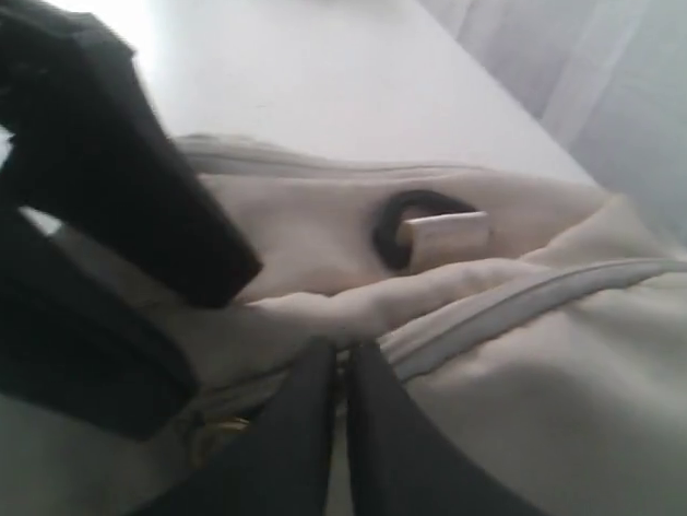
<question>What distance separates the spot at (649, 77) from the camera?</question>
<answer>~54.0cm</answer>
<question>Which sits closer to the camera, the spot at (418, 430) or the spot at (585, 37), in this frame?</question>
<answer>The spot at (418, 430)</answer>
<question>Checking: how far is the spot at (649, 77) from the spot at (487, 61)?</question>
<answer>~24.2cm</answer>
